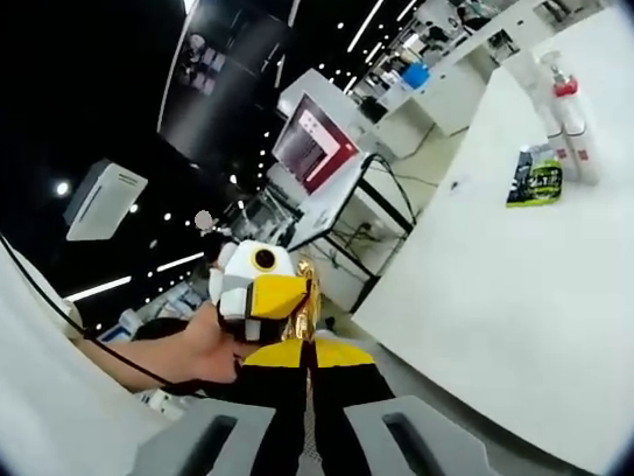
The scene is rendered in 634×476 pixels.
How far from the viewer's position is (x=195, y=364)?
235 millimetres

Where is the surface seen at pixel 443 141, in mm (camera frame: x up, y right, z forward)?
(1267, 1695, 2802)

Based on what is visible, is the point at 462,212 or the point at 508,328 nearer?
the point at 508,328

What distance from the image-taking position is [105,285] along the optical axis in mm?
3223

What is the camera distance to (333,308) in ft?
7.196

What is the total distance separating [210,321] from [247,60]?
0.620 metres

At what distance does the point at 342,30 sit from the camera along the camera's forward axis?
12.571 feet

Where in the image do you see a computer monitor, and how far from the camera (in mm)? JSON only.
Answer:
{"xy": [312, 144], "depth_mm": 700}

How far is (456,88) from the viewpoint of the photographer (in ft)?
6.665

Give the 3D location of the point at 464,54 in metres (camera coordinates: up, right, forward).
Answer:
(1.907, 1.576, 1.694)

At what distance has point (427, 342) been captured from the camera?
299mm

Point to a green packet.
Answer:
[534,177]

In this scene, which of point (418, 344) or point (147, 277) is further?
point (147, 277)

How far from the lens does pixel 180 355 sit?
0.236 metres

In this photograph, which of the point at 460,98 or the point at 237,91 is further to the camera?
the point at 460,98

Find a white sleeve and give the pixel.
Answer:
(15, 354)

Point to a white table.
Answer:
(516,307)

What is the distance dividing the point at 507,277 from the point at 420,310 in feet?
0.498

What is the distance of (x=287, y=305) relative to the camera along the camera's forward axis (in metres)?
0.143

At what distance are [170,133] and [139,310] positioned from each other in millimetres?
5497

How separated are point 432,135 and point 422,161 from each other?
73.4cm
